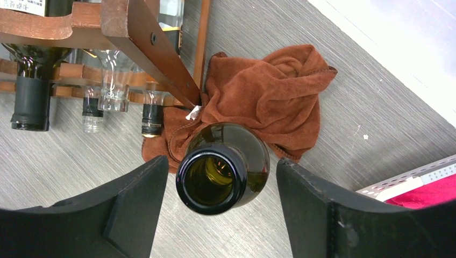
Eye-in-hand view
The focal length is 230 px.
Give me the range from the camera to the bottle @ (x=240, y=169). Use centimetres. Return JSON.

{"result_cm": 9.5}

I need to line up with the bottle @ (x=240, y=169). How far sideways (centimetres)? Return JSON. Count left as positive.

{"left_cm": -0.9}

